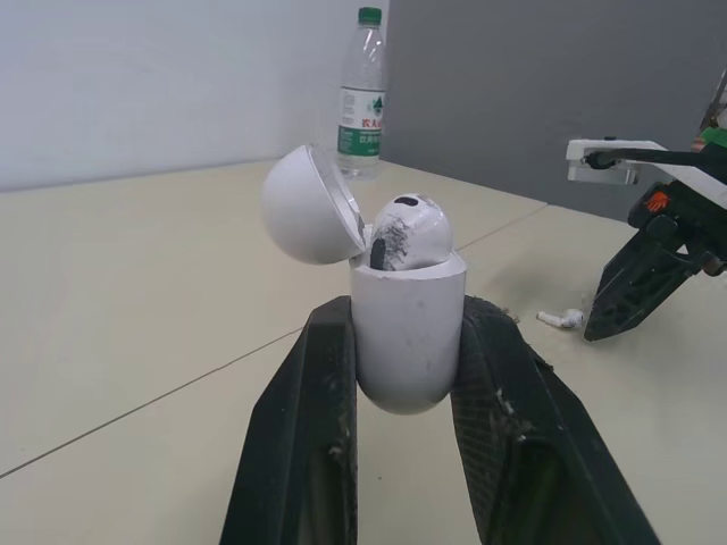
Prompt: How far is the white earbud case near 406,328 from me, looking through this camera?
Response: ~74 mm

Prompt: What's the spatial distance between the loose earbud near 559,319 and the white earbud case near 406,328?
Response: ~291 mm

Prompt: What's the depth to the loose earbud near 559,319?
Response: ~329 mm

Prompt: How far is point 414,245 from where the picture was taken?
Response: ~73 mm

Prompt: Along the viewing direction, how far away is point 541,377?
Response: ~66 mm

Prompt: Is the separation between point 170,407 and the camera under 110 mm? Answer yes or no.
Response: No

Prompt: Give me the range from the camera to point 92,443.
Response: ~199 mm

Prompt: How far does the camera sit from point 667,242?
Response: ~253 mm

